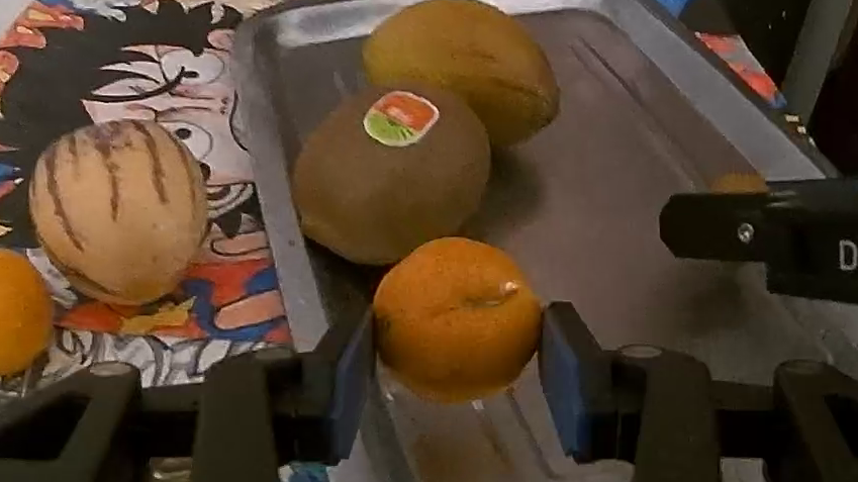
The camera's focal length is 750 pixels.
Q1. Suppose the image is cut down the middle and the two halves trade places. Would the part of the metal tray at x=654, y=116 then sit in the right-hand half?
A1. no

Q2. If the tan oval fruit at x=115, y=194 and the orange fruit at x=458, y=312 swapped places, which way would the tan oval fruit at x=115, y=194 have to move across the image, left or right?
A2. right

Q3. Which sideways nudge to the orange fruit at x=458, y=312 is the risky one with the tan oval fruit at x=115, y=194 nearby, left or right from the camera's view?
A3. left

Q4. Does a band rising from the image's bottom edge touch the tan oval fruit at x=115, y=194 before it touches the orange fruit at x=458, y=312?
A4. no

